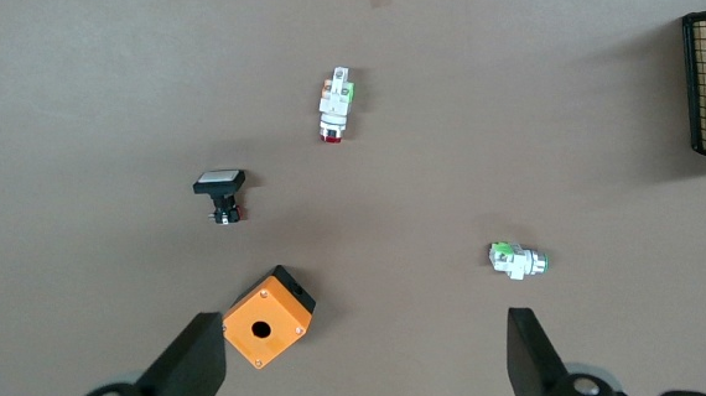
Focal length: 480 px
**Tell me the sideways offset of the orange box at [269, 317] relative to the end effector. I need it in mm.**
Centering the tool tip on the orange box at [269, 317] calls for a sideways translation of 133mm left.

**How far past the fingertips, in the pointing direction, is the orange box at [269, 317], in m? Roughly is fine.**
For the fingertips to be even with the orange box at [269, 317], the arm must advance 0.35m.

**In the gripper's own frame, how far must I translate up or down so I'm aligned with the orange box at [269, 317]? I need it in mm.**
The up/down offset of the orange box at [269, 317] from the tool axis, in the gripper's own frame, is 164mm down.

